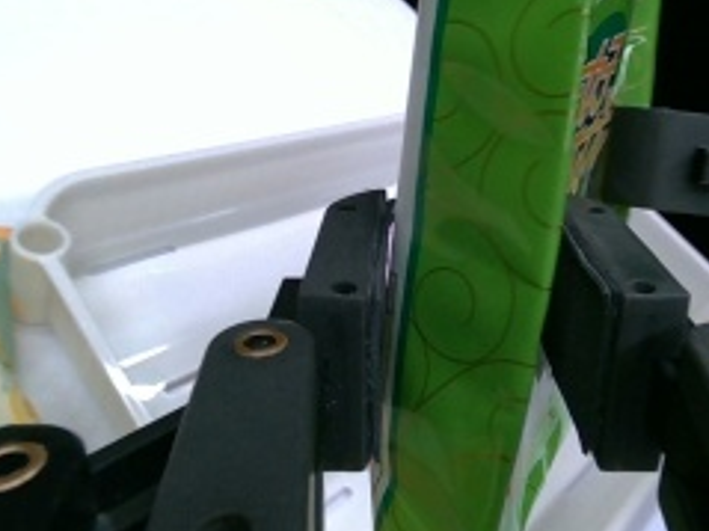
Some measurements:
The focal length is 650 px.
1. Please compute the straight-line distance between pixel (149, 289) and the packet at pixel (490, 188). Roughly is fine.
20 cm
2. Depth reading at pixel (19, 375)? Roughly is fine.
21 cm
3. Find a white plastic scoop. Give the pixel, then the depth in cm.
not found
